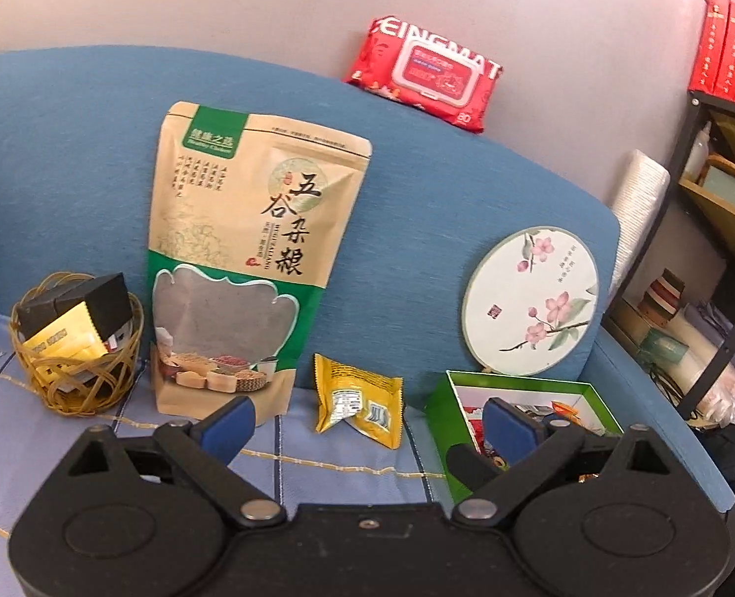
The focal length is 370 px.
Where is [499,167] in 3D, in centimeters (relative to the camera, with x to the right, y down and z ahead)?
(15.7, -15.8, 40.4)

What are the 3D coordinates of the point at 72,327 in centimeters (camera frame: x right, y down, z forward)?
(-23.7, 2.0, 22.6)

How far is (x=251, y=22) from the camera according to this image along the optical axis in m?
0.322

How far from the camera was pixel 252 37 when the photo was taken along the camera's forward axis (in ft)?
1.088

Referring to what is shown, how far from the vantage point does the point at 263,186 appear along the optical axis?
298mm

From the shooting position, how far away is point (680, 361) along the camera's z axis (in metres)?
0.560

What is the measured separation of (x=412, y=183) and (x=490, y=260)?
120 mm

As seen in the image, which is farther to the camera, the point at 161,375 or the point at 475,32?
the point at 475,32

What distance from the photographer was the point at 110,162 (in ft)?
0.946

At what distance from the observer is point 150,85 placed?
284mm

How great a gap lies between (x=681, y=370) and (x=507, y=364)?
1.636ft

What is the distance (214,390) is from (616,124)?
684mm

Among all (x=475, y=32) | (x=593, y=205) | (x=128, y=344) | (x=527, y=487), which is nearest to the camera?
(x=527, y=487)

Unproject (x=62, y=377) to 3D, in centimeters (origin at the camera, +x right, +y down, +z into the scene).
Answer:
(-24.5, 6.0, 21.6)

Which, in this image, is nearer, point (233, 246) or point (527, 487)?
point (527, 487)

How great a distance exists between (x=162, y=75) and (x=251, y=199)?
0.186 meters

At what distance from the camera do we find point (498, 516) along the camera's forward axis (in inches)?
2.20

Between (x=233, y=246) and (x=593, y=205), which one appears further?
(x=593, y=205)

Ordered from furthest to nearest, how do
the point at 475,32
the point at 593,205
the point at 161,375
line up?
the point at 593,205
the point at 475,32
the point at 161,375

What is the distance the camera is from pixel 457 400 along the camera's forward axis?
378 millimetres

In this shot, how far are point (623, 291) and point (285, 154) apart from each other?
63.9cm

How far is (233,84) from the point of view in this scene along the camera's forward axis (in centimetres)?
31.1

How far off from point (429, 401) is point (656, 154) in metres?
0.615
